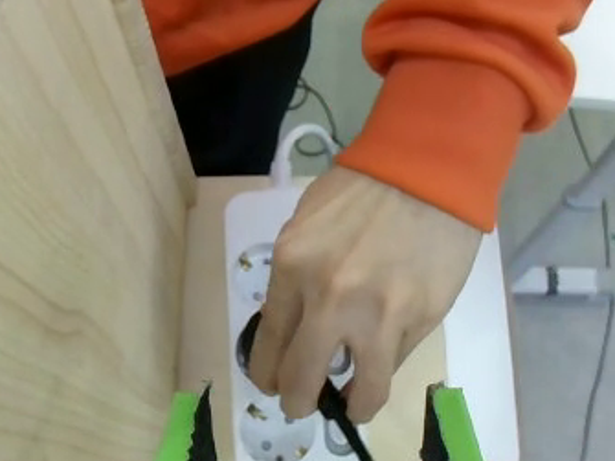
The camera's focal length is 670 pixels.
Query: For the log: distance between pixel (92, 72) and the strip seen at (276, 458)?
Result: 208 mm
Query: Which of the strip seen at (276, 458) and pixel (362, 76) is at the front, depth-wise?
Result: the strip seen at (276, 458)
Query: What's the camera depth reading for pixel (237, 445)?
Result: 332 mm
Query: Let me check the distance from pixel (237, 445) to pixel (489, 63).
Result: 223 mm
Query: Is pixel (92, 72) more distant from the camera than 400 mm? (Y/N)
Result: N
